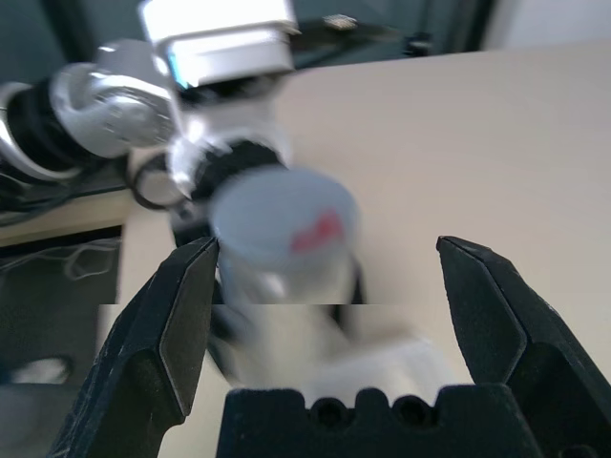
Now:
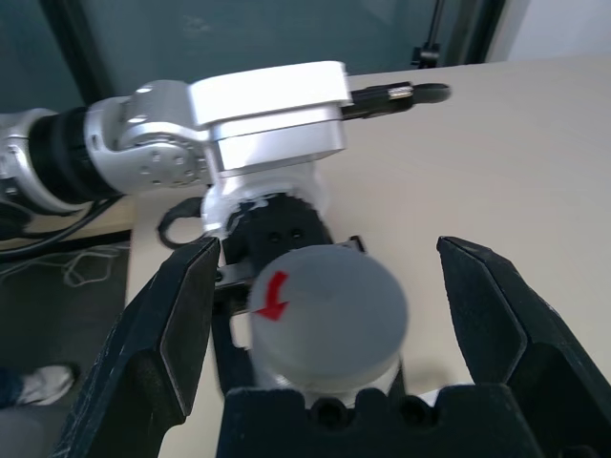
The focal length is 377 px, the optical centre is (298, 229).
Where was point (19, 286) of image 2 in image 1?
[20, 280]
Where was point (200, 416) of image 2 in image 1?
hidden
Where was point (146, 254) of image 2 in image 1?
[134, 234]
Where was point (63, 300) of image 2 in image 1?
[63, 292]
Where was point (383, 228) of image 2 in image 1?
[366, 206]
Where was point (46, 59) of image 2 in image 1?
[42, 56]
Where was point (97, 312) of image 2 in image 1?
[97, 304]
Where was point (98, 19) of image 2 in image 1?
[93, 15]
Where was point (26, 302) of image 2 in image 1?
[27, 296]
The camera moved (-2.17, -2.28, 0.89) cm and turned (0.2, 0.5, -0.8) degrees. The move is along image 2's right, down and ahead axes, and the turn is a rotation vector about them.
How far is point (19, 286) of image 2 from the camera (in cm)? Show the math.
Same point in image 1: (20, 280)
Lens distortion: small
Corrected for the turn = (20, 280) rotated by (-0.2, -0.5, 0.8) degrees = (14, 278)
Parallax in y = 278 − 286 = -8 px, too small to triangulate
Depth by eye ≈ 103.5 cm
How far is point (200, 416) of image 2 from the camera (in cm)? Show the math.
Same point in image 1: hidden, so can't triangulate
Depth by eye ≈ 29.5 cm
